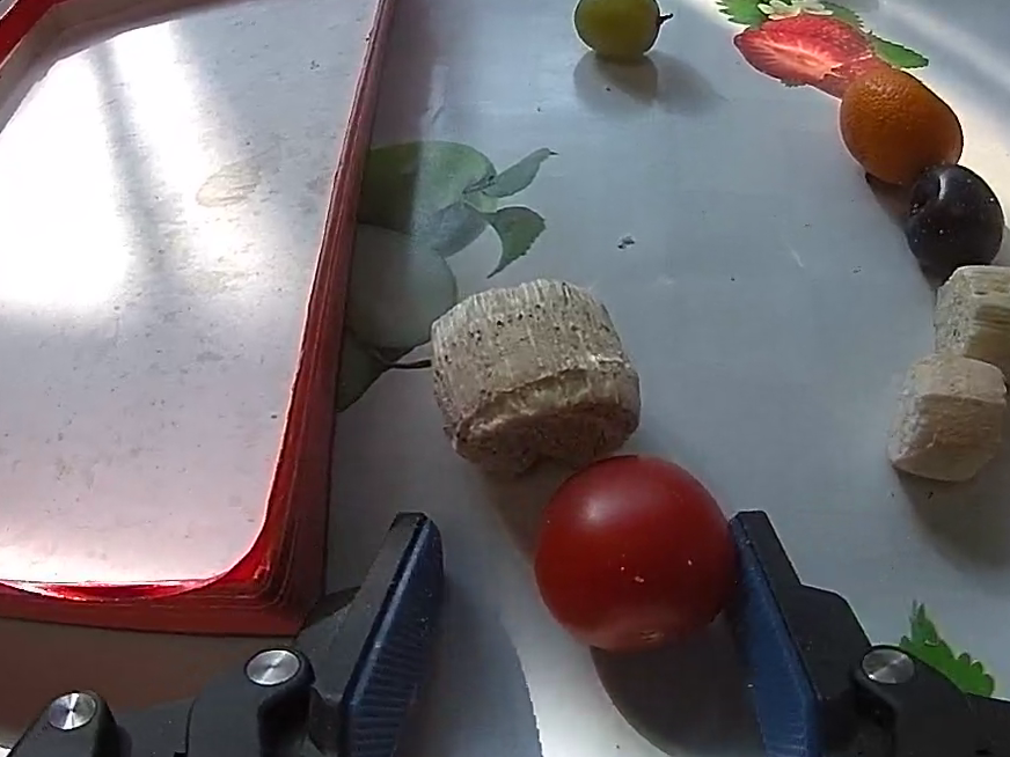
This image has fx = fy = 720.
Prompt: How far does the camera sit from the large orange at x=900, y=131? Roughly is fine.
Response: 0.16 m.

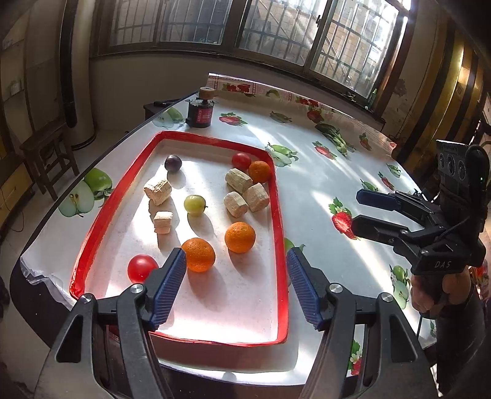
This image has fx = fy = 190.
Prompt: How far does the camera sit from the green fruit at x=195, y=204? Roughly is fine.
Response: 0.22 m.

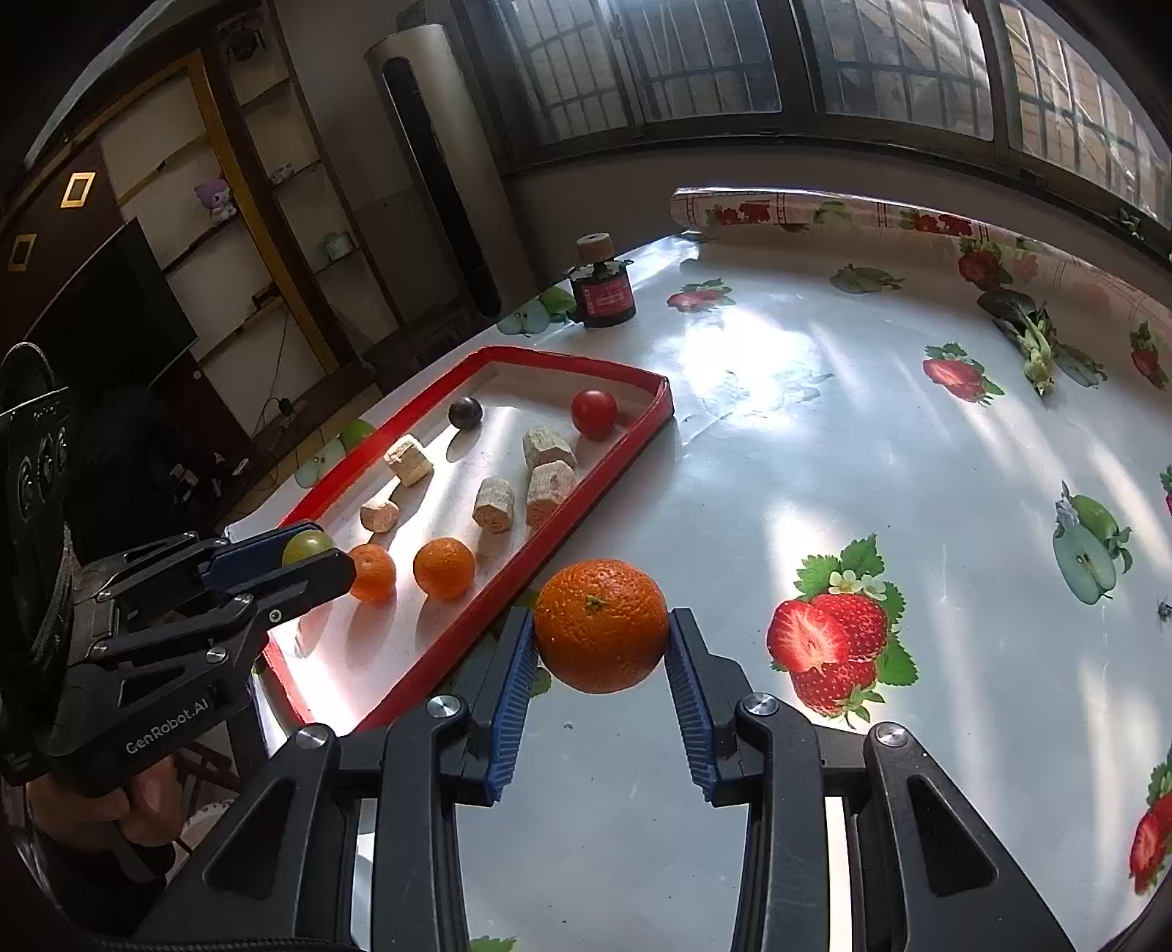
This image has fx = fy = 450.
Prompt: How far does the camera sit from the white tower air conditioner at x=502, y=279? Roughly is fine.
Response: 1.83 m.

